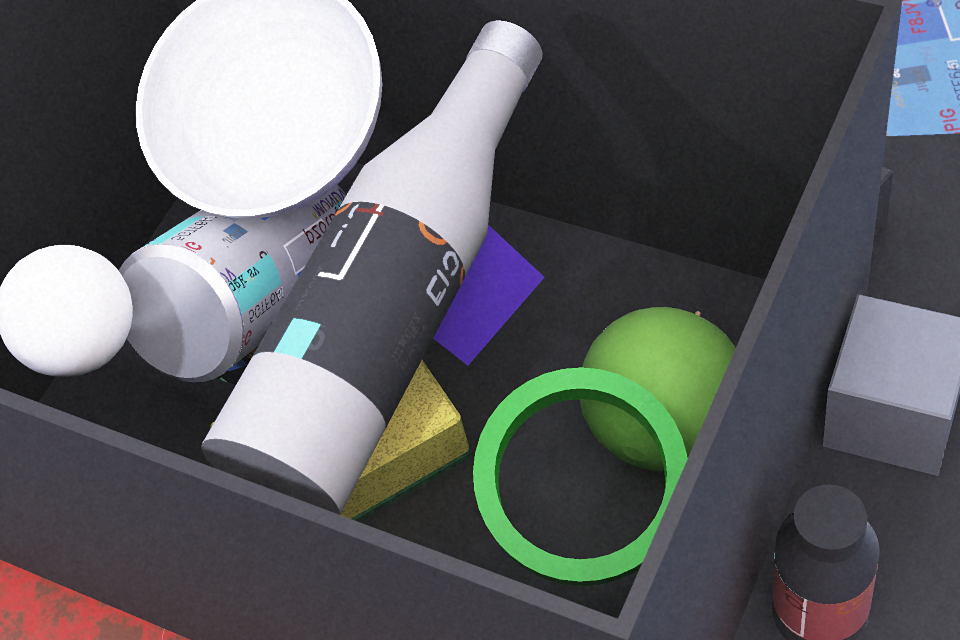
<question>If I'm looking through this camera, how far away is the can at pixel (218, 285)? No need to be exact.</question>
<answer>Estimated at 0.67 metres.</answer>
<question>I want to know how far the bowl at pixel (258, 103) is from the camera. No need to be exact.</question>
<answer>Depth: 0.74 metres.</answer>
<question>please estimate depth for the cube at pixel (895, 385)
No need to be exact.</question>
<answer>Estimated at 0.73 metres.</answer>
<question>What's the camera's distance to the spot at pixel (112, 214)? No need to be exact.</question>
<answer>0.87 metres.</answer>
